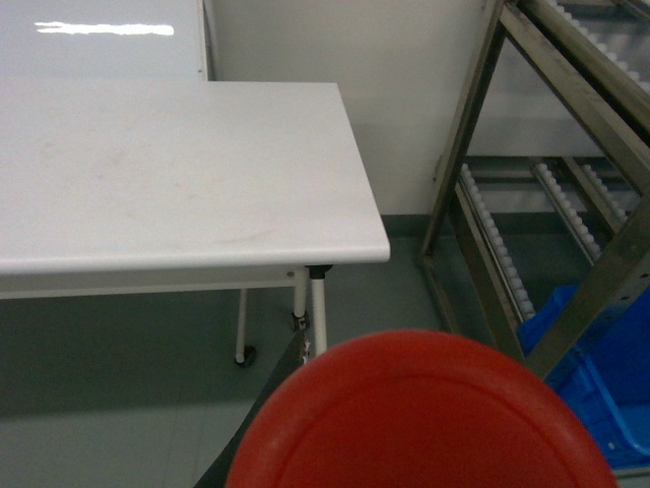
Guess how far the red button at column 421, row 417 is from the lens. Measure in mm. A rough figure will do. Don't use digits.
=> Sixty-four millimetres.
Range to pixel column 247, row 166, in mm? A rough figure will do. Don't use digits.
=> Five hundred eighty-six millimetres.
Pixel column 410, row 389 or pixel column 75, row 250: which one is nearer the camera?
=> Pixel column 410, row 389.
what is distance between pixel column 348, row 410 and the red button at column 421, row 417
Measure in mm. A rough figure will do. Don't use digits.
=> Eleven millimetres.
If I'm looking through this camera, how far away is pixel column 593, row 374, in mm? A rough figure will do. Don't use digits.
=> Seven hundred forty-six millimetres.
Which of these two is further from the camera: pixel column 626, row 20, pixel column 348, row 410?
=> Pixel column 626, row 20.
